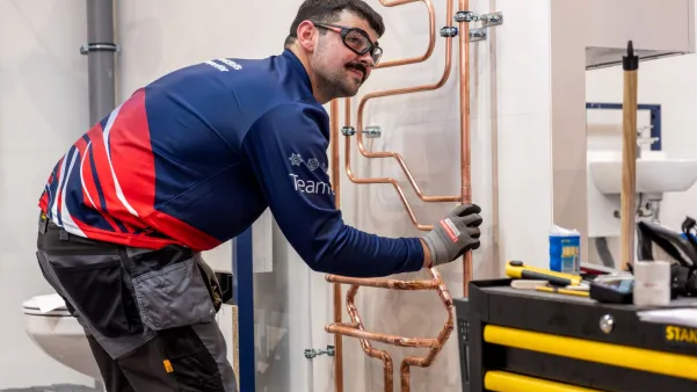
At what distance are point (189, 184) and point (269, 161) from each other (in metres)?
0.20

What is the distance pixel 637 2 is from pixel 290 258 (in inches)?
62.3

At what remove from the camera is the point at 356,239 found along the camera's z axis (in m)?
2.08

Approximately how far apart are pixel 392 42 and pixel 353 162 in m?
0.45

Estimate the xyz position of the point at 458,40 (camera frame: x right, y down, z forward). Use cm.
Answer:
(33, -46, 274)

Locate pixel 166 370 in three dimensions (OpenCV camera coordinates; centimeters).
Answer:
(-41, 39, 208)

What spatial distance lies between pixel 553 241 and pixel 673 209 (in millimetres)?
1403

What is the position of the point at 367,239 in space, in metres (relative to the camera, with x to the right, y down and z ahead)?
(0.04, 0.10, 2.10)

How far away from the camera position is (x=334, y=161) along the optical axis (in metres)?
3.18

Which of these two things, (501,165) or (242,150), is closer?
(242,150)

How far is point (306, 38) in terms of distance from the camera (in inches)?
91.5

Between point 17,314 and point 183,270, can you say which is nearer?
point 183,270

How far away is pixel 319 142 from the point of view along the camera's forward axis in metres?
2.06

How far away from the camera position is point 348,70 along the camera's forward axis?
2.32 metres

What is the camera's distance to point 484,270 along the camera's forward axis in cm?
270

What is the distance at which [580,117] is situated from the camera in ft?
8.23

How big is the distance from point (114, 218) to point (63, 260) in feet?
0.51

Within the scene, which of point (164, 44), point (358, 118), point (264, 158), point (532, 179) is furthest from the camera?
point (164, 44)

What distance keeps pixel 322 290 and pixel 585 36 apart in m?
1.38

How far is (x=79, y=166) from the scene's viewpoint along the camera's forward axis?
7.18 ft

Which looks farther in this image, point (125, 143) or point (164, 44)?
point (164, 44)

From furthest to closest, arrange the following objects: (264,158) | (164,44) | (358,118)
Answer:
(164,44)
(358,118)
(264,158)

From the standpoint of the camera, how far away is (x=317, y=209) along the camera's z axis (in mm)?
2028
